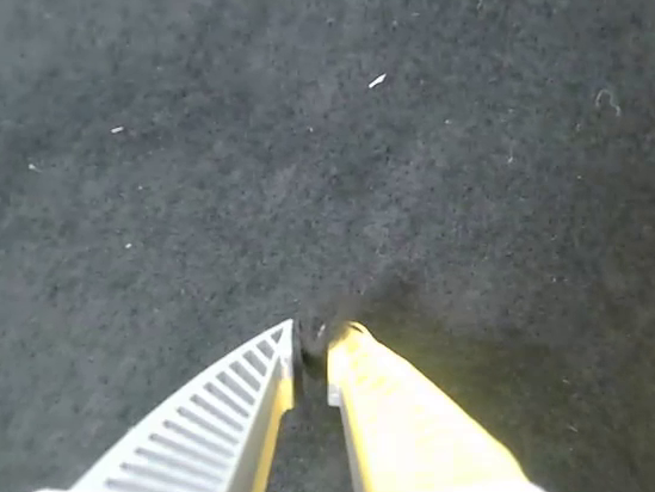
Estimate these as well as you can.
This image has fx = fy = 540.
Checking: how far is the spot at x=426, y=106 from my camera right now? Around 144mm
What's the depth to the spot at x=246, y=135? Around 145mm
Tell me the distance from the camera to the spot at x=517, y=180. Around 143mm
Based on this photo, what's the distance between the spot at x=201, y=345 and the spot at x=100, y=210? Around 45mm
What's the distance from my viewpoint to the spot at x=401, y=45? Around 145mm
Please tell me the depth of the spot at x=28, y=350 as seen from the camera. Around 145mm
